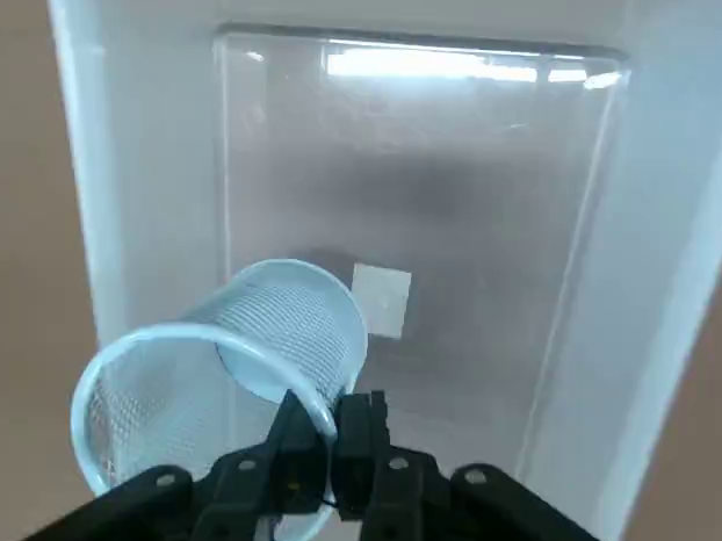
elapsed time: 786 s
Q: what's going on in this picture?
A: a black gripper is holding a light-colored mesh cup by its rim over a clear plastic bin that has a small white square in it.
Q: camera to the spot at pixel (671,491) distance pls
In cm, please.
A: Approximately 29.5 cm.
Q: What's the range from the camera to the spot at pixel (355,88)? In cm, please.
A: Approximately 24.4 cm.
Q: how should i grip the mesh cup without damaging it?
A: pinch it by the sturdy rim and avoid squeezing the mesh sides.
Q: Out of the spot at pixel (613,38) and the spot at pixel (48,363), which one is the farther away?
A: The spot at pixel (48,363).
Q: Estimate the distance between the camera and the small white label seen at (383,296). In cm, please.
A: Approximately 28.0 cm.
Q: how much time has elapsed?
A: 786 seconds
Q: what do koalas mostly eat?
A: koalas mostly eat eucalyptus leaves.
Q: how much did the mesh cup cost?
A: can't tell from the photo
